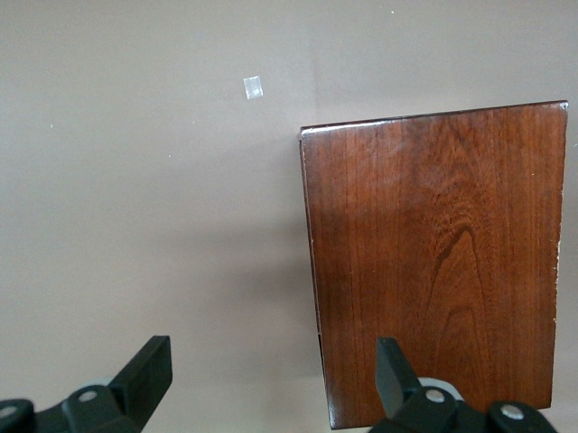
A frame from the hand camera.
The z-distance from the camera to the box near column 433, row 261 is 36.2 cm.
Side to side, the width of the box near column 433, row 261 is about 25.5 cm.
